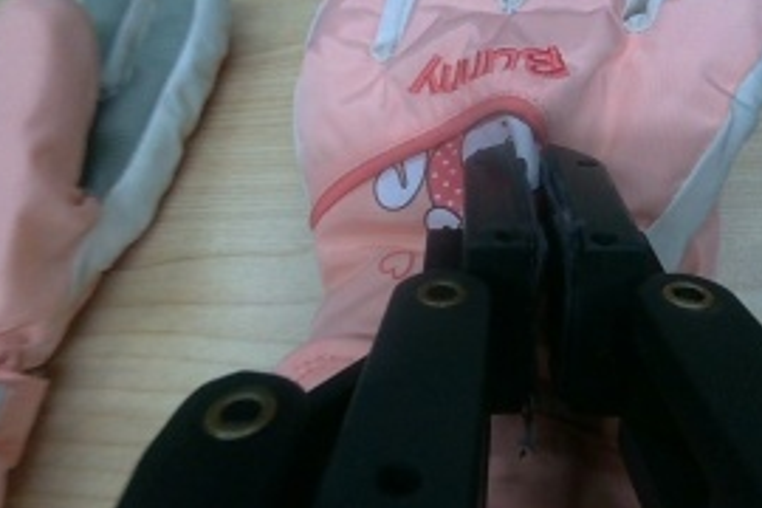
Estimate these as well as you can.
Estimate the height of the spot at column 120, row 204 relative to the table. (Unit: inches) 0.8
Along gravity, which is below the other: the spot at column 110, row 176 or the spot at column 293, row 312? spot at column 293, row 312
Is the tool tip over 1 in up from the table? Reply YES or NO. YES
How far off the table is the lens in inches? 6.3
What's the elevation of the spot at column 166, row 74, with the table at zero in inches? 1.0
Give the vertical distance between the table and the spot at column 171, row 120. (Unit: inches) 0.8
